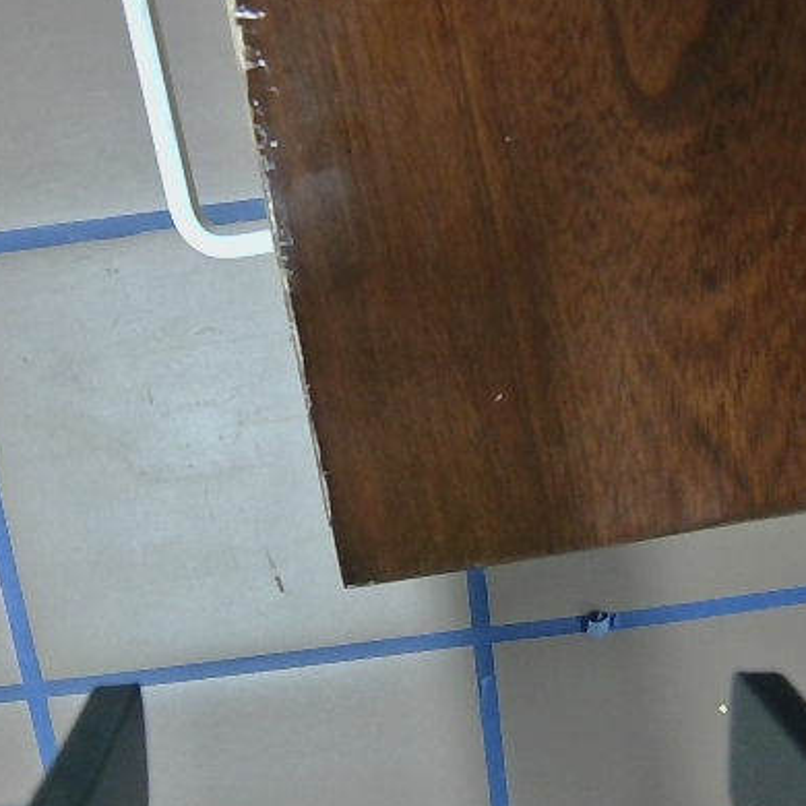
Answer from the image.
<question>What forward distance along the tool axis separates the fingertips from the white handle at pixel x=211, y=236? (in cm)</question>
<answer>15.1 centimeters along the approach axis.</answer>
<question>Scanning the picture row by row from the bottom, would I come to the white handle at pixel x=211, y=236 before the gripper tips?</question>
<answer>No.</answer>
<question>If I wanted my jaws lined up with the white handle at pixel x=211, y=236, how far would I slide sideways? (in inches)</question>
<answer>For the white handle at pixel x=211, y=236: 2.3 inches left.</answer>
